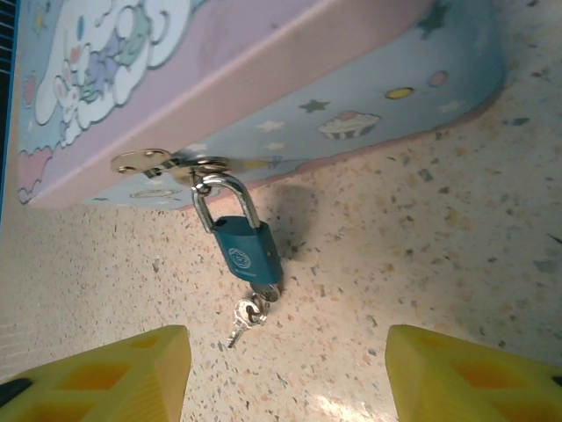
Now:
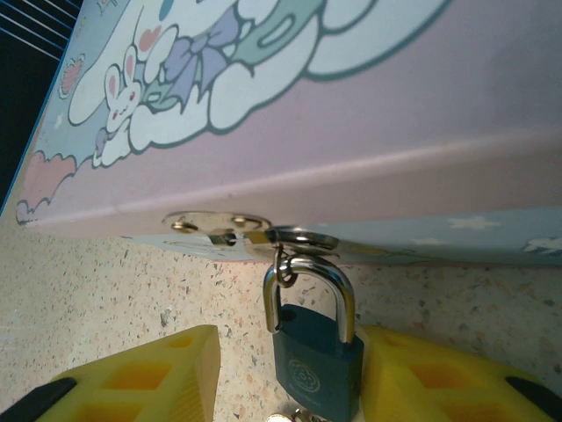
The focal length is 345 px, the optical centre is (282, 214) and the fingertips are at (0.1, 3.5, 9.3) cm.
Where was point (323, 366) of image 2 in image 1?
[246, 246]
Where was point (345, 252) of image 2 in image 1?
[246, 171]
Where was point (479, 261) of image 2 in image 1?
[330, 155]
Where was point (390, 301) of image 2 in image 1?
[295, 201]
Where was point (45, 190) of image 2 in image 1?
[35, 175]
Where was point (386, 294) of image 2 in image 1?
[292, 196]
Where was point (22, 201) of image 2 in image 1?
[21, 189]
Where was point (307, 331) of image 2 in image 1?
[233, 228]
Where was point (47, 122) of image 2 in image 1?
[22, 128]
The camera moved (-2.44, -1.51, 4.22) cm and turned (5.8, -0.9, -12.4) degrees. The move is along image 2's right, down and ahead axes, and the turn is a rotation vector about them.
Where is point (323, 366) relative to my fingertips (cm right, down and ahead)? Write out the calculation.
In image 1: (246, 246)
Lens distortion: small
Corrected for the turn = (246, 246) rotated by (-5.8, 0.9, 12.4) degrees = (241, 273)
Shift in y = 273 - 366 = -93 px
Pixels from centre = 273 - 214 = 59 px
Depth = (focal length * move down - pixels from centre * move ahead) / shift = (345 * (-1.51) - 59 * 4.22) / (-93) = (-520.95 - 248.98) / (-93) = -769.93 / (-93) = 8.3 cm
Right of the camera = (x - centre x) * depth / focal length = (323 - 282) * 8.3 / 345 = 1.0 cm
Down from the camera = (y - centre y) * depth / focal length = (366 - 214) * 8.3 / 345 = 3.7 cm
Offset = (right, down, depth) - fingertips = (1.0, 3.7, 8.3) - (0.1, 3.5, 9.3) = (0.9, 0.2, -1.0) cm
Between the fingers? yes
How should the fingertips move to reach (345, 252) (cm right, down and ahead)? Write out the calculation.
In image 1: (246, 171)
Lens distortion: small
Corrected for the turn = (246, 171) rotated by (-5.8, 0.9, 12.4) degrees = (258, 200)
Shift in x = 258 - 345 = -87 px
Pixels from centre = 258 - 282 = -24 px
Depth = (focal length * move right - pixels from centre * move ahead) / shift = (345 * (-2.44) - (-24) * 4.22) / (-87) = (-841.8 - (-101.28)) / (-87) = -740.52 / (-87) = 8.5 cm
Right of the camera = (x - centre x) * depth / focal length = (345 - 282) * 8.5 / 345 = 1.6 cm
Down from the camera = (y - centre y) * depth / focal length = (252 - 214) * 8.5 / 345 = 0.9 cm
Offset = (right, down, depth) - fingertips = (1.6, 0.9, 8.5) - (0.1, 3.5, 9.3) = (1.5, -2.6, -0.8) cm
Between the fingers? no
